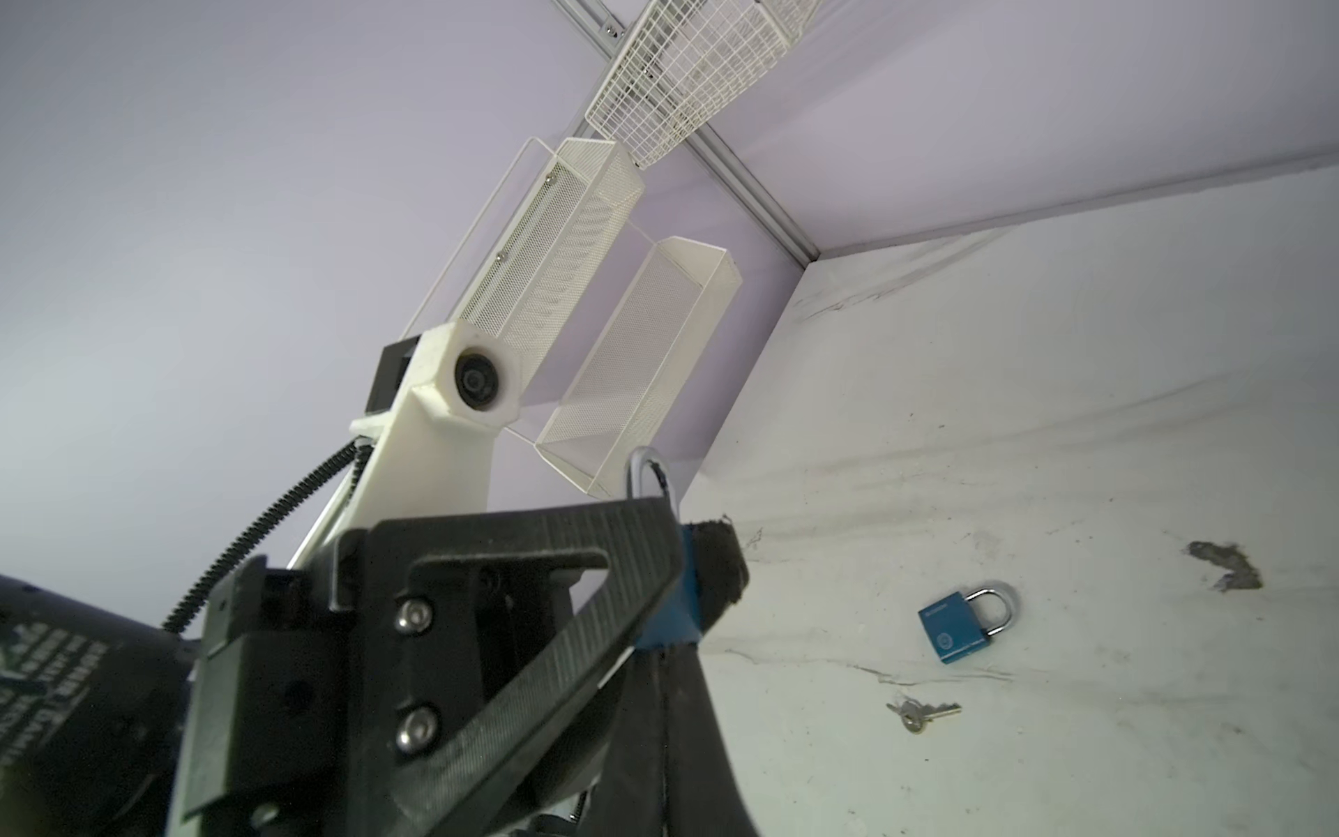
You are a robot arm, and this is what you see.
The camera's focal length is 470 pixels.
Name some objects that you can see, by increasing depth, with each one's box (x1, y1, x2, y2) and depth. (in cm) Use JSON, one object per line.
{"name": "silver key", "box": [886, 700, 962, 734], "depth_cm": 34.7}
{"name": "white wire basket", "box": [409, 138, 645, 389], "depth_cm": 60.7}
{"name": "white wire basket", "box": [535, 237, 741, 499], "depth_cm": 67.1}

